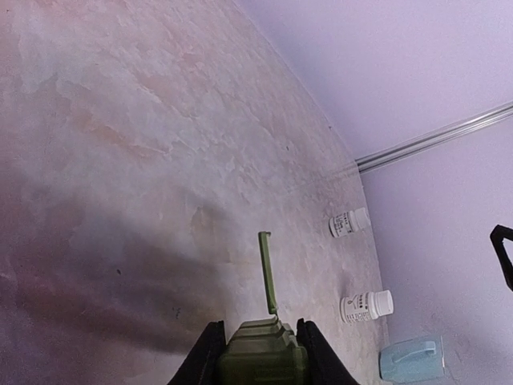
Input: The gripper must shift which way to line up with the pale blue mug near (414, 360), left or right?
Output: Hmm, right.
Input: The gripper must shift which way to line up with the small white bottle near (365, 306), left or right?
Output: Hmm, right.
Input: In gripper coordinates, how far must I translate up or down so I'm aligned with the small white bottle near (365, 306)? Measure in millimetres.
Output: Go 157 mm down.
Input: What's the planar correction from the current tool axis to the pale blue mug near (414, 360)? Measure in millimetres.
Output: It's 247 mm right and 302 mm down in the gripper's frame.
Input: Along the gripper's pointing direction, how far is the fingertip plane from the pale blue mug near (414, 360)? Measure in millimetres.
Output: 131 mm ahead.
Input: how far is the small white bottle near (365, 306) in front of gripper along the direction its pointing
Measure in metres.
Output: 0.140 m.
